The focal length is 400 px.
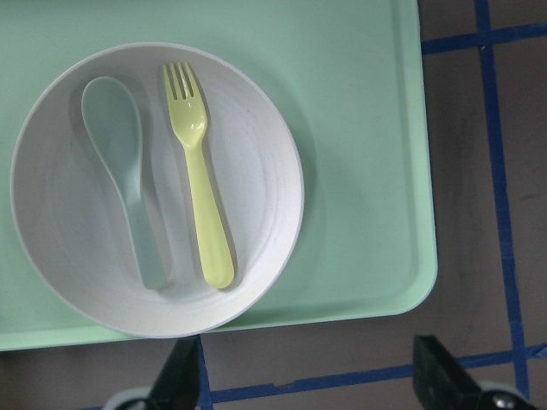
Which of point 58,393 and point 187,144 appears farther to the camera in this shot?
point 58,393

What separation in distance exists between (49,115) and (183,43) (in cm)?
10.5

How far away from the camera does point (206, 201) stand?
0.29 m

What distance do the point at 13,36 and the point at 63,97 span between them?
0.07m

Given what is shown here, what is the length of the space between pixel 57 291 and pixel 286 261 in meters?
0.16

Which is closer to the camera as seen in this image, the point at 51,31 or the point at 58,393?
the point at 51,31

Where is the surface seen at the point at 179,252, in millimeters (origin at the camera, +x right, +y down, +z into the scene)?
(-70, 35, 298)

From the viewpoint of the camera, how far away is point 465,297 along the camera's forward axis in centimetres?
30.0

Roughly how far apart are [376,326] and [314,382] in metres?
0.07

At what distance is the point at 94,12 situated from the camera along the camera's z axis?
286 mm

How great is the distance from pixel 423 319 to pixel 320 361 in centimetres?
8.4

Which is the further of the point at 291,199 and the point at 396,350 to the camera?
the point at 396,350

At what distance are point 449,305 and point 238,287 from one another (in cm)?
15.9

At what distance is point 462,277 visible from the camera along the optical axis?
299mm

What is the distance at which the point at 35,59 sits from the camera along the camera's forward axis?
0.29 meters

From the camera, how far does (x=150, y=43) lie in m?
0.26

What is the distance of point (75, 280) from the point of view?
283 millimetres

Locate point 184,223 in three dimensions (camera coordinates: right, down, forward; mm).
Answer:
(-66, 13, 297)

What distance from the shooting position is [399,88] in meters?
0.29

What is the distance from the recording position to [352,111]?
0.29 metres

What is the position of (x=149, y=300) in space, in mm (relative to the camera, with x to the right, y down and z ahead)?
(-90, 70, 291)
